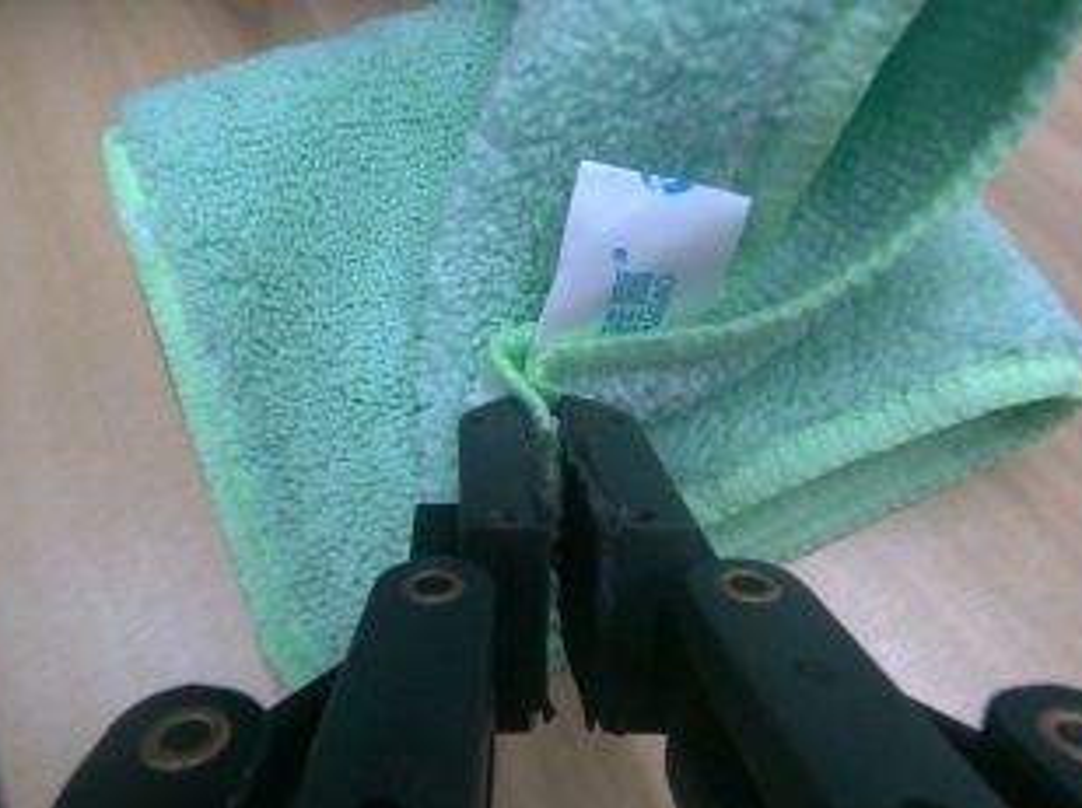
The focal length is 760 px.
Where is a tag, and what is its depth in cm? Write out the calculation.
Pixel: (646, 250)
Edge pixels: (562, 245), (718, 284)
Span in the image = sqrt((718 - 562)^2 + (284 - 245)^2) = 161 px
Physical span: about 2.1 cm
Depth = focal length * physical span / span in the image = 760 * 2.1 / 161 = 9.9 cm
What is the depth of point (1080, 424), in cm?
11.5
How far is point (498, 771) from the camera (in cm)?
10.7
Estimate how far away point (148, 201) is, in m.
0.127
